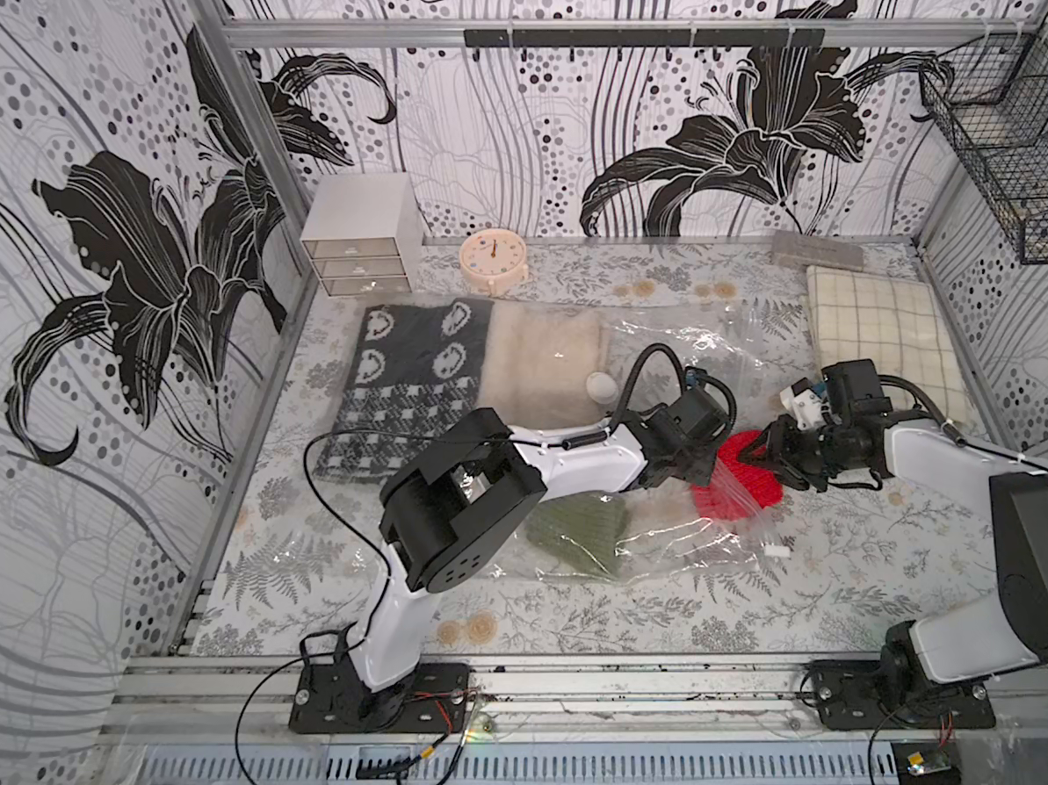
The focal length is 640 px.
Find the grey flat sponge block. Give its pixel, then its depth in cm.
(791, 247), 118.0 cm
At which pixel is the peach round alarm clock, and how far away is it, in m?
(493, 261), 1.170 m
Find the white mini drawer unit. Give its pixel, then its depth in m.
(366, 229), 1.065 m
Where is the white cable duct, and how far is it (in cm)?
(337, 767), 71.6 cm
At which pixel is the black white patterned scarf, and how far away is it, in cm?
(413, 364), 100.7 cm
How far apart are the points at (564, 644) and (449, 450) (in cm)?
40.7
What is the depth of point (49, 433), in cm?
66.5
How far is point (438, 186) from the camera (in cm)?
117.8
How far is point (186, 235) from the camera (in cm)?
88.3
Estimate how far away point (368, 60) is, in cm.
98.4
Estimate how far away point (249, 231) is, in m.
1.057
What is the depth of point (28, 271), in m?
0.634
